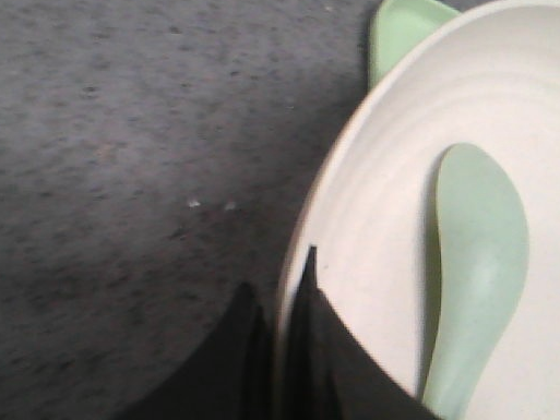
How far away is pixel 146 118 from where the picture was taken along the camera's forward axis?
21.2 centimetres

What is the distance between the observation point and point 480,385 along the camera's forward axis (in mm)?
187

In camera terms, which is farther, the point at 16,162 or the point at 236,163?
the point at 236,163

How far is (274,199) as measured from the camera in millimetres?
234

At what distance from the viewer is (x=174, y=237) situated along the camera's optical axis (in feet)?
0.67

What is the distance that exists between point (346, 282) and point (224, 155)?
0.09 m

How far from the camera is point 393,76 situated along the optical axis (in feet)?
0.44

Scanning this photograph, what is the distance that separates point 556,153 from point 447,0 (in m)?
0.17

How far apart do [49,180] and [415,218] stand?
0.414 feet

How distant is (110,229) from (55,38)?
7.5cm

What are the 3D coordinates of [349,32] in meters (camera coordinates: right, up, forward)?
(0.037, 0.095, 0.286)

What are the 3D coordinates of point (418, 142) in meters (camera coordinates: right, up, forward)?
(0.046, 0.022, 0.177)

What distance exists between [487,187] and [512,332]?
0.05 metres

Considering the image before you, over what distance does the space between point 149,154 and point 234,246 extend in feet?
0.16

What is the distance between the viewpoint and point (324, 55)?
0.27 m

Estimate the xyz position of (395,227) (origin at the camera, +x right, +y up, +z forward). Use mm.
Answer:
(38, -6, 174)

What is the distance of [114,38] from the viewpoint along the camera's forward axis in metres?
0.21

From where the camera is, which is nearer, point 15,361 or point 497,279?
point 15,361

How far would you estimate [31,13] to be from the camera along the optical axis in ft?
0.66

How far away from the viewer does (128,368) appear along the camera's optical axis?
185 millimetres

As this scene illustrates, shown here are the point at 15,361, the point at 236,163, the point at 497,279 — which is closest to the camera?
the point at 15,361

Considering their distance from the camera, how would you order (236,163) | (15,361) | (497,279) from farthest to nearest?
1. (236,163)
2. (497,279)
3. (15,361)
